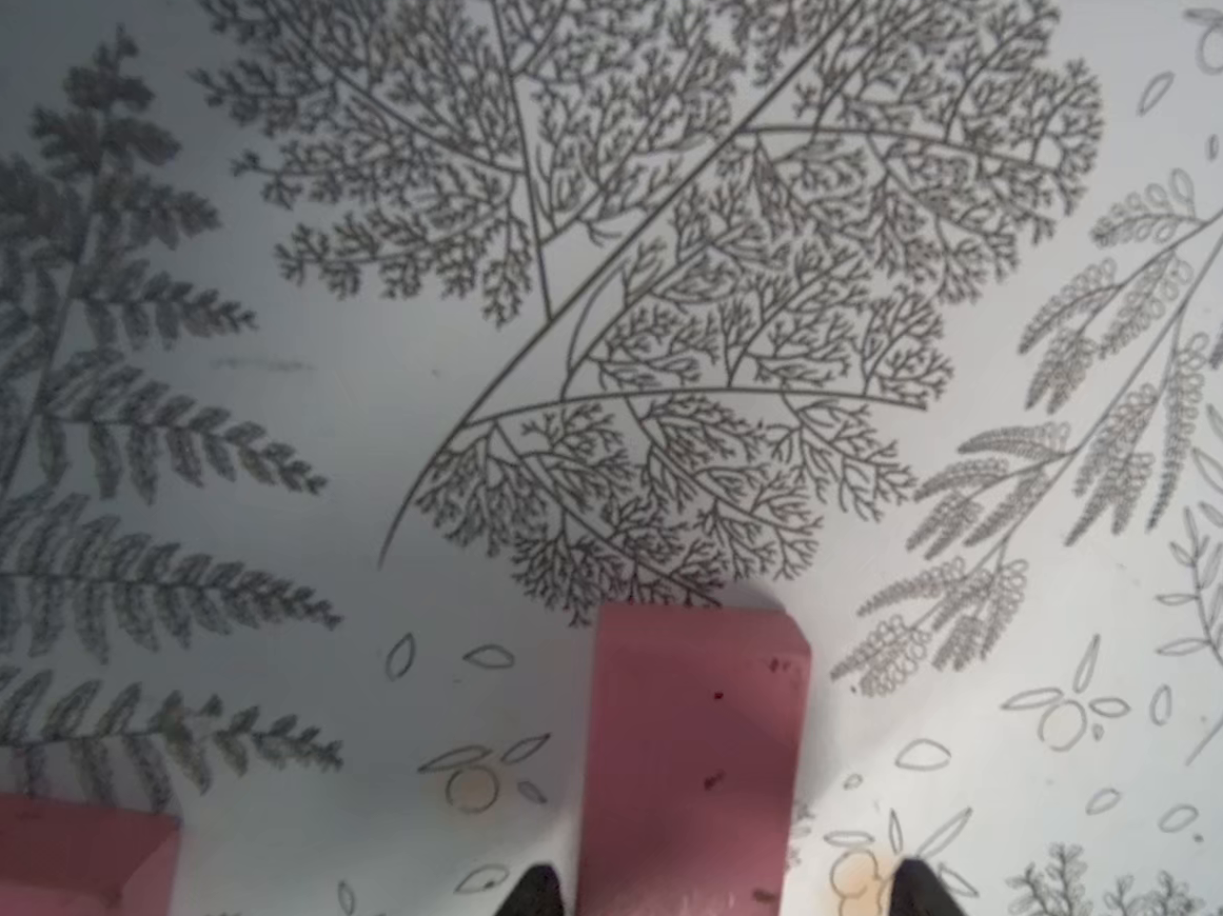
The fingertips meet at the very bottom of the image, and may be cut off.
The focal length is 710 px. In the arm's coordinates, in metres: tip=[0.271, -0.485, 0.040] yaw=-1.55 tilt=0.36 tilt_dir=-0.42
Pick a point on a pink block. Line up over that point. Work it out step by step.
Pink block: at (702, 677)
Where the gripper would land: (716, 893)
Offset right in the image ~ -0.002 m
Offset up in the image ~ 0.030 m
Image right, in the arm's axes = (cos(yaw), sin(yaw)) = (cos(-1.55), sin(-1.55)) = (0.021, -1.000)
Image up, in the arm's axes = (-sin(yaw), cos(yaw)) = (1.000, 0.021)
Move = offset right * image right + offset up * image up = -0.002 * (0.021, -1.000) + 0.030 * (1.000, 0.021) = (0.030, 0.003) m
Target = tip + move = (0.271, -0.485) + (0.030, 0.003) = (0.301, -0.482) m
Length of the move = sqrt(0.030**2 + 0.003**2) = 0.030 m
Lined up already (within 0.02 m)? 0.030 >= 0.02, so no
